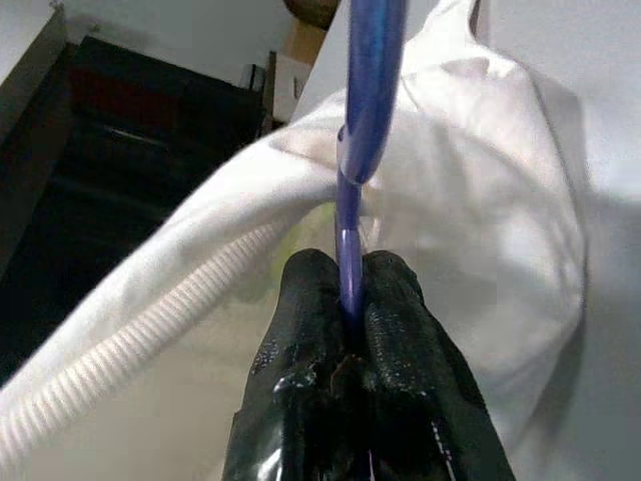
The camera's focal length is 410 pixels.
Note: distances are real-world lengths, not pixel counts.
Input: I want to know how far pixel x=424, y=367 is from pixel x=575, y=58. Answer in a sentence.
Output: My estimate is 18.5 cm.
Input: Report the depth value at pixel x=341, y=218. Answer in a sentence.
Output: It's roughly 7.6 cm from the lens.
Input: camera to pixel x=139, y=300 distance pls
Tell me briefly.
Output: About 8.9 cm from the camera.
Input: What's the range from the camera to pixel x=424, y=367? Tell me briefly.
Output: Roughly 6.0 cm from the viewpoint.
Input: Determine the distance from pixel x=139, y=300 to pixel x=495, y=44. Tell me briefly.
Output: approx 24.1 cm
